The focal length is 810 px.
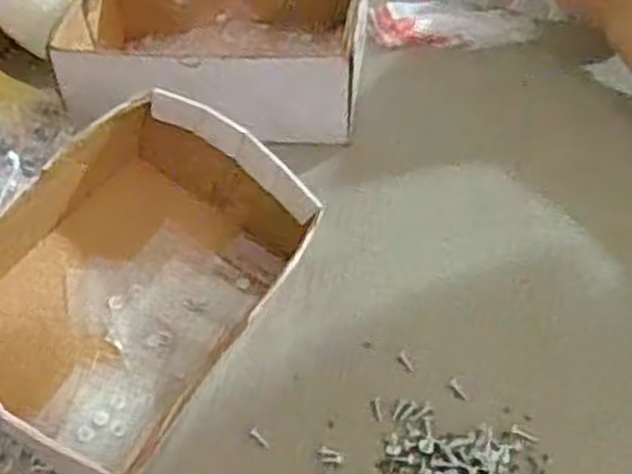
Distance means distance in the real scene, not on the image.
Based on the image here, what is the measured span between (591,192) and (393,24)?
27.1 cm

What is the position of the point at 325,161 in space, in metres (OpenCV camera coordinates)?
(0.005, -0.061, 0.689)

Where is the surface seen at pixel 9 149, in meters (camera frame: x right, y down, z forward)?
(-0.252, -0.071, 0.651)

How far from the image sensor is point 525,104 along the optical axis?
2.476ft

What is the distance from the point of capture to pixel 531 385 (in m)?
0.534

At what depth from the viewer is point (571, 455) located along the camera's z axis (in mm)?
493

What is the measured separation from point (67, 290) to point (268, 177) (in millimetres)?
160

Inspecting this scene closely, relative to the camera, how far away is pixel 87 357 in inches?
20.41

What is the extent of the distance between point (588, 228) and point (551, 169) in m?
0.076

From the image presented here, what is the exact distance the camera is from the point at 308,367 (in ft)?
1.788

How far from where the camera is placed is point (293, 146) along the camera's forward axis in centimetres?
69.6

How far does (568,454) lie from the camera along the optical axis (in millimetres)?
493

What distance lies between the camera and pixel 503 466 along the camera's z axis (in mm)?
478

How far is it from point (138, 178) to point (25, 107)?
0.840 feet

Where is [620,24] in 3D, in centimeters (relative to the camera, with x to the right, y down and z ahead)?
(24.4, -17.0, 71.9)

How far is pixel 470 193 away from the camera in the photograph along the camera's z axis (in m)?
0.665
